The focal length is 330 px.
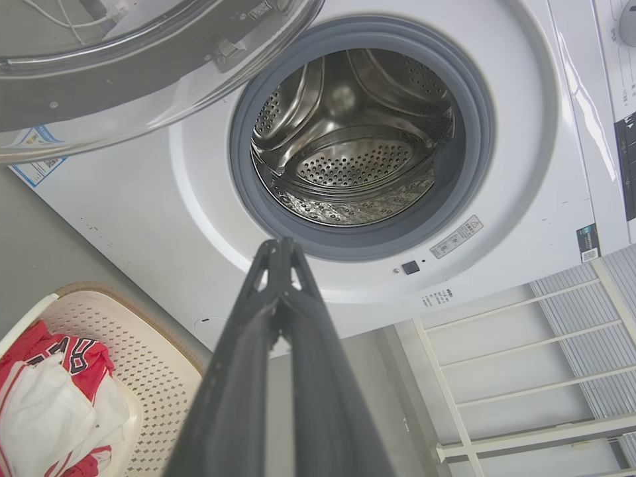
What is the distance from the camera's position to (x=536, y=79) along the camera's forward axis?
37.4cm

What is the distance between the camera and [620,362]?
1.489m

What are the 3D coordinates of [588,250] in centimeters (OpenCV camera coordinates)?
(38.8, 1.7, 49.3)

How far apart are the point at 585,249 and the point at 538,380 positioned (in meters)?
1.475

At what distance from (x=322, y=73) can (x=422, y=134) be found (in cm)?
27.4

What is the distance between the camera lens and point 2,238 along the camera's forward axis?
1.421 ft

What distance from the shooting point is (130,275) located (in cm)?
57.4

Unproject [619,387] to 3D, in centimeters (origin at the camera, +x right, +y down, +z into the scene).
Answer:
(130.9, 65.1, 148.2)

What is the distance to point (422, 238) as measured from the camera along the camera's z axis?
1.671 ft

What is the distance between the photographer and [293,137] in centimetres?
81.4

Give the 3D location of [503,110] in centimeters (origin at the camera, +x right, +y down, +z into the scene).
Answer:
(21.9, -15.2, 39.9)

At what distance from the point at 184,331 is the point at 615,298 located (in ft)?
5.759

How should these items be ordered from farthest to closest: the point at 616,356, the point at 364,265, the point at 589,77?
the point at 616,356 → the point at 364,265 → the point at 589,77

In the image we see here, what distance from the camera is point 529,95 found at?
0.385 meters

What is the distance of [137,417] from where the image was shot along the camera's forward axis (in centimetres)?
50.6

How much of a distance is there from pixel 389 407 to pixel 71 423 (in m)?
1.473

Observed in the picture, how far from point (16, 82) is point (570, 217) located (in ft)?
2.023

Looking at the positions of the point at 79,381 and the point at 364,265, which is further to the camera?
the point at 364,265

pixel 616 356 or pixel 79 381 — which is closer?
pixel 79 381

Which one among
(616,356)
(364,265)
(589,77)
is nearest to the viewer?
(589,77)

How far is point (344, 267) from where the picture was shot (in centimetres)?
55.3

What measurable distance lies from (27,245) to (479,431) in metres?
2.031

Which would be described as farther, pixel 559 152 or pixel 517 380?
pixel 517 380
